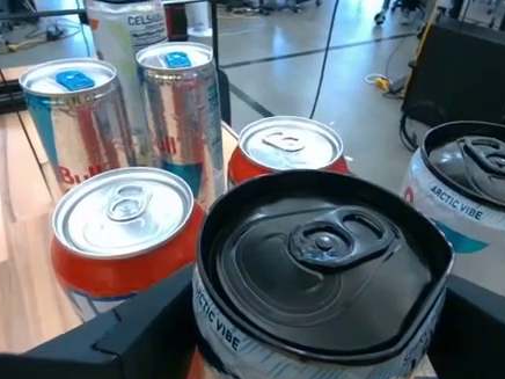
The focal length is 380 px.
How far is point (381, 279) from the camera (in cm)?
8.1
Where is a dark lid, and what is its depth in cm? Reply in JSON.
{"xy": [495, 164], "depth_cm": 18.0}
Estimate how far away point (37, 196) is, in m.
0.405
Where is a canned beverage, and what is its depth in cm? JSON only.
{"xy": [176, 64], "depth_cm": 23.2}
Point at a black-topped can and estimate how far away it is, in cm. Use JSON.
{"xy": [326, 260], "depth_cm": 8.2}
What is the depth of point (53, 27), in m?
3.329
